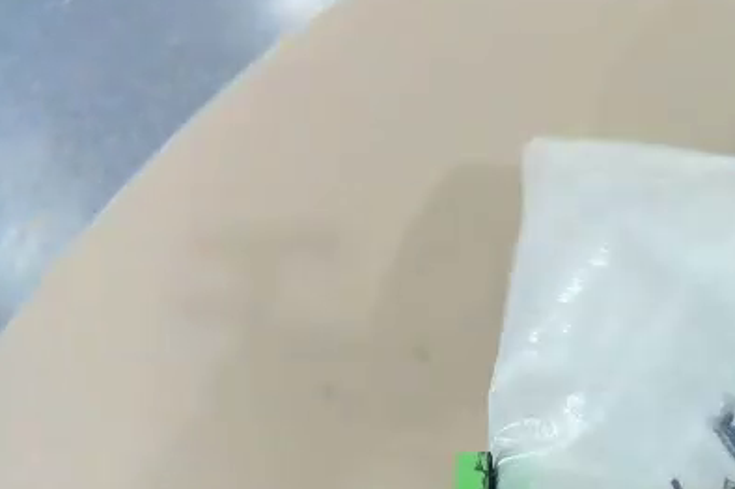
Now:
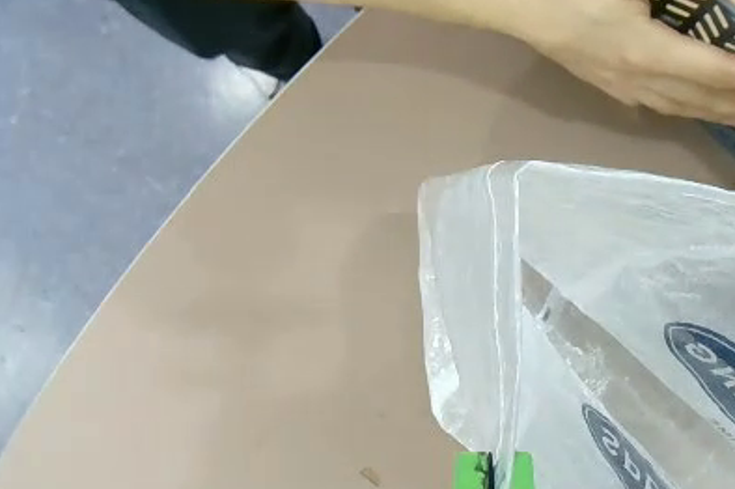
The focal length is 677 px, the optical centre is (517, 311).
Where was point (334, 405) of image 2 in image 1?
[392, 276]
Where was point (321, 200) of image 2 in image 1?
[408, 65]
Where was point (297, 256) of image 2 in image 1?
[376, 118]
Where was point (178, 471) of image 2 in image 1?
[215, 327]
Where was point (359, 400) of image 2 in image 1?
[418, 273]
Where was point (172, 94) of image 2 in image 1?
out of view
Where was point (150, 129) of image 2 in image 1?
[204, 20]
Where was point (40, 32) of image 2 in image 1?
out of view
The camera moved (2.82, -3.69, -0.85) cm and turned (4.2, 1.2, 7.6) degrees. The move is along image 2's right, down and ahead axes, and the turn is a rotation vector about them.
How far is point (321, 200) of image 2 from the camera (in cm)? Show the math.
Match in image 1: (408, 65)
Lens distortion: too large to triangulate
Estimated depth: about 37.3 cm
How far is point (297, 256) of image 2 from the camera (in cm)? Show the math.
Match in image 1: (376, 118)
Lens distortion: too large to triangulate
Estimated depth: about 37.2 cm
